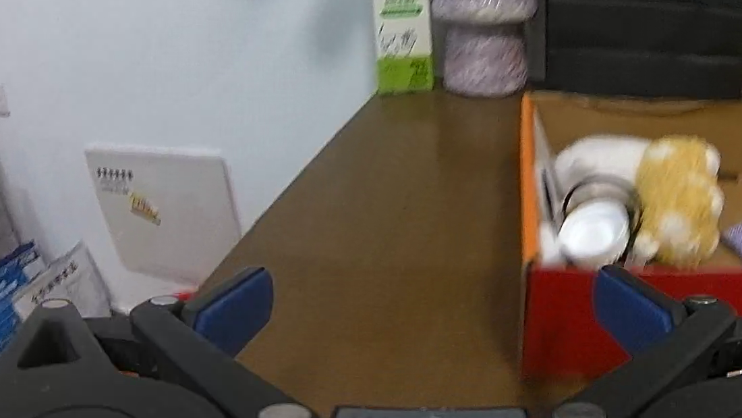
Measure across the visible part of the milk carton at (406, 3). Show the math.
True span ≈ 7.2 cm
Endpoints: (373, 5), (429, 2)
Span in pixels = √((429 − 373)² + (5 − 2)²) = 56 px
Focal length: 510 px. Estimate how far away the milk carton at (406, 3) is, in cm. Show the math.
Depth = focal length × true span / span in pixels = 510 × 7.2 / 56 = 65.6 cm
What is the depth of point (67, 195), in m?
1.068
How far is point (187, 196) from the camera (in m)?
0.950
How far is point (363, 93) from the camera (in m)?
0.795
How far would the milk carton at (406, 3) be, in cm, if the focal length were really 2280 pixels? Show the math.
Depth = focal length × true span / span in pixels = 2280 × 7.2 / 56 = 293.1 cm
